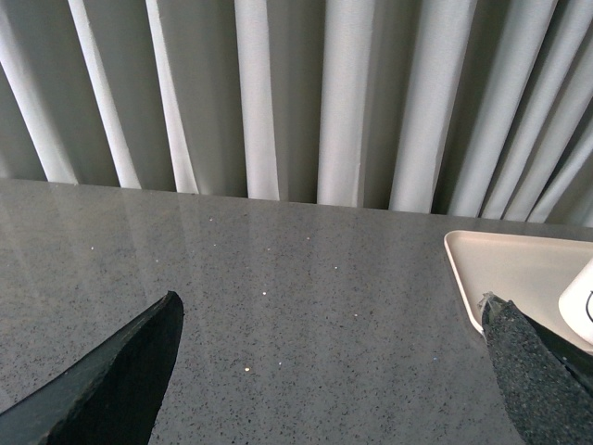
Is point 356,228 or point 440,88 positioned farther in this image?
point 356,228

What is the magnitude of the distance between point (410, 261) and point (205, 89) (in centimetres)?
41.9

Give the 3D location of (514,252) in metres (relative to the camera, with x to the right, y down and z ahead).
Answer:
(0.330, 0.037, 0.554)

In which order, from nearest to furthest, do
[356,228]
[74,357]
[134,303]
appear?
[74,357], [134,303], [356,228]

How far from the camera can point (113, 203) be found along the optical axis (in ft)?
2.184

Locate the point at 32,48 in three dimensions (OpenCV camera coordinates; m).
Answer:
(-0.426, -0.291, 0.594)

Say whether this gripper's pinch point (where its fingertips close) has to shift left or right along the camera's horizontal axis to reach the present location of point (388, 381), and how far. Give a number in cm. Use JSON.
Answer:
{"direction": "right", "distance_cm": 8.2}

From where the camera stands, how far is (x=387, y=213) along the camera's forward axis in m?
0.647

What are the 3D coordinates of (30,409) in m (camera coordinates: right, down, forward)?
(-0.044, 0.030, 0.061)

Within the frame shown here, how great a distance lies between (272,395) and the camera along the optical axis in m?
0.344

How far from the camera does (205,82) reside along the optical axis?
1.936ft

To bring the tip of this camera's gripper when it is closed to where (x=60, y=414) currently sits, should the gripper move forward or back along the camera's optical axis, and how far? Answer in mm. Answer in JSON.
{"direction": "back", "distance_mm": 42}

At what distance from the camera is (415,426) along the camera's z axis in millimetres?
322

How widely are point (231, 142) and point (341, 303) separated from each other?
0.369 m

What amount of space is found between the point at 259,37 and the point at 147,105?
0.250 meters

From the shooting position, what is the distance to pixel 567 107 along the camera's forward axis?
0.502 meters

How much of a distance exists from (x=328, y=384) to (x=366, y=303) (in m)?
0.126

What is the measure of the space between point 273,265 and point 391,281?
16.1cm

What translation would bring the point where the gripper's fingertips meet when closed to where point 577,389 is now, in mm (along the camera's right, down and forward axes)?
(44, 9, -33)

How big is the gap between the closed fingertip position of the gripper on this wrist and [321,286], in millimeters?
382

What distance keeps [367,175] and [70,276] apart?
481 mm

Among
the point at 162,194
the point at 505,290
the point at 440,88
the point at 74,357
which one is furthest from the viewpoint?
the point at 162,194

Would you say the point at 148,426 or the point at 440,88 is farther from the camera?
the point at 440,88

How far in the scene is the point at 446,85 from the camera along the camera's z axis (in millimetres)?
524

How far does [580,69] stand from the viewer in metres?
0.473

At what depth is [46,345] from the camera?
39.1 centimetres

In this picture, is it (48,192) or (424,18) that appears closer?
(424,18)
